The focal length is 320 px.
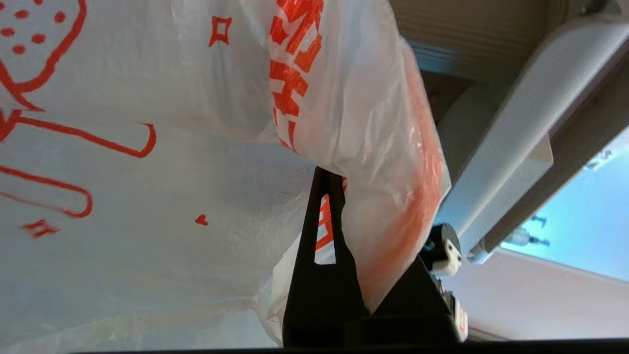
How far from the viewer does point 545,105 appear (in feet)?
1.232

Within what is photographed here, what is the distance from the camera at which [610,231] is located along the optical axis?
3.394 feet

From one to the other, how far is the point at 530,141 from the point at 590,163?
20.86 inches

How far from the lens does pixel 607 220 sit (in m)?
1.002

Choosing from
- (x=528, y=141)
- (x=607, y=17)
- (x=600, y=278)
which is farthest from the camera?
(x=600, y=278)

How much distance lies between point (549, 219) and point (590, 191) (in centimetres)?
15.3

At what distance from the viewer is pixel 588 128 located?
0.773 metres

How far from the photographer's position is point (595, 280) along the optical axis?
1.215 m

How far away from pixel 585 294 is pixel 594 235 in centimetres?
39.0

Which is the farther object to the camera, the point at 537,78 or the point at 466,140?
the point at 466,140

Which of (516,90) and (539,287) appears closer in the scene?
(516,90)

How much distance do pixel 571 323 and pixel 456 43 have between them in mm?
1606

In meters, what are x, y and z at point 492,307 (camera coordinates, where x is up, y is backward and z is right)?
(-0.602, -1.518, 0.849)

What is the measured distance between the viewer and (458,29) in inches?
18.22

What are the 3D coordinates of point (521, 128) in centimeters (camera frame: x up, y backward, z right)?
(6.6, -40.5, 26.2)

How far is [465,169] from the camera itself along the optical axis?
1.596ft

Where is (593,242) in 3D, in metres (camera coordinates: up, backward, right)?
(-0.210, -1.086, 0.953)

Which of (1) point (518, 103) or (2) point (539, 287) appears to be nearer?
(1) point (518, 103)

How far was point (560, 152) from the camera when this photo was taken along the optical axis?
84.2 centimetres

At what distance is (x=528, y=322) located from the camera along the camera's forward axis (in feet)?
5.016

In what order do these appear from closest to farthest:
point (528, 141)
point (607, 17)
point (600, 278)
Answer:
1. point (607, 17)
2. point (528, 141)
3. point (600, 278)

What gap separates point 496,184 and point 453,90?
0.184 metres

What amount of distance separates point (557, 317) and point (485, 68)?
1.509 m
